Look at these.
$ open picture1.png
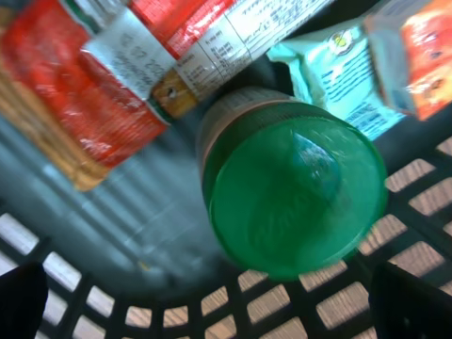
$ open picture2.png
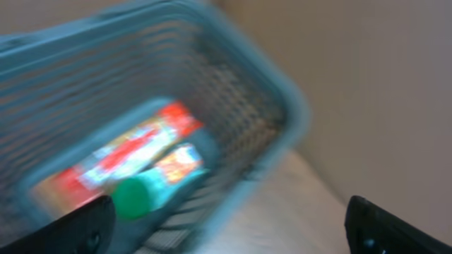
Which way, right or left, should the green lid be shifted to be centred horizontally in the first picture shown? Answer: Left.
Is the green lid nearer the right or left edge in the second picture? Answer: Left.
